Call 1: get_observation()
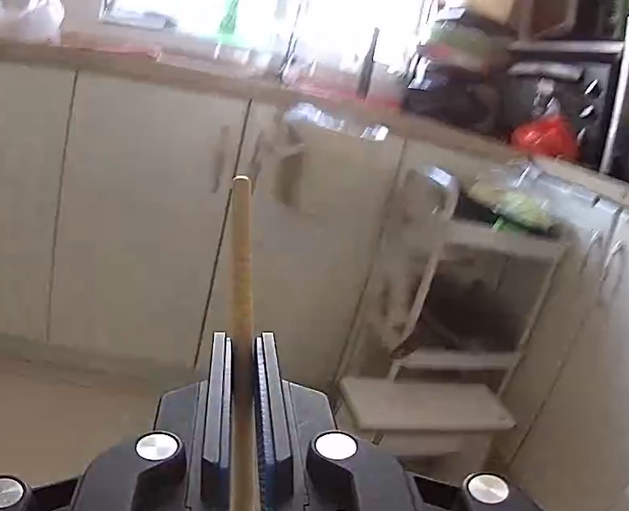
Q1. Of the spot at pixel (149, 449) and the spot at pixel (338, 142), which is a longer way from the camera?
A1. The spot at pixel (338, 142).

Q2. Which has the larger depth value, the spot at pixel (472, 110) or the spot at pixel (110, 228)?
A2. The spot at pixel (472, 110).

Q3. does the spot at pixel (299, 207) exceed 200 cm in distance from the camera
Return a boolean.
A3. False

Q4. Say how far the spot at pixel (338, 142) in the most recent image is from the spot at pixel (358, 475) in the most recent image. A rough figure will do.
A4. Approx. 89 cm.

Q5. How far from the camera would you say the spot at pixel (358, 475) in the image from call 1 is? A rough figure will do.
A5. Approx. 7 cm.

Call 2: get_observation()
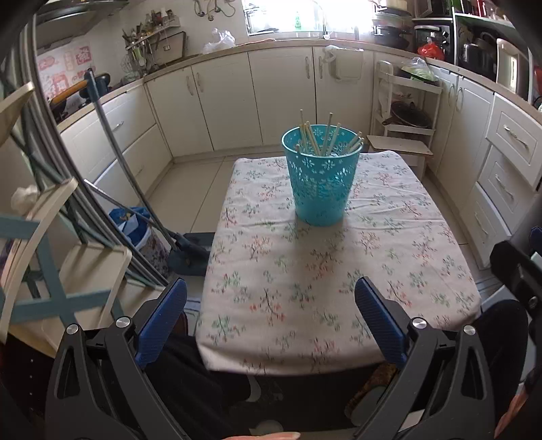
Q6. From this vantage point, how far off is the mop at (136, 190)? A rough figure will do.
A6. Approx. 49 cm.

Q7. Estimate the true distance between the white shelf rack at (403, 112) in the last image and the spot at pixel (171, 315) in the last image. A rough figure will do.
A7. Approx. 137 cm.

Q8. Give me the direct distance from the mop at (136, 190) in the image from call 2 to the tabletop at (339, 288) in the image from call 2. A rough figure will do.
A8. Approx. 55 cm.

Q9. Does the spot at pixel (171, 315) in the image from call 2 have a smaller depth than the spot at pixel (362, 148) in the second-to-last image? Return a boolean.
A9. True

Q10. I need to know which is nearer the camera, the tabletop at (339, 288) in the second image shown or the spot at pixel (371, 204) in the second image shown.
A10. The tabletop at (339, 288) in the second image shown.

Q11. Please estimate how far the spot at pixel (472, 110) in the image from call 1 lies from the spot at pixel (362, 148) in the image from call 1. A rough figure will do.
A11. Approx. 68 cm.

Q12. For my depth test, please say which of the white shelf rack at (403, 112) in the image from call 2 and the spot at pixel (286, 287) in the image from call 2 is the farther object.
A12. The white shelf rack at (403, 112) in the image from call 2.

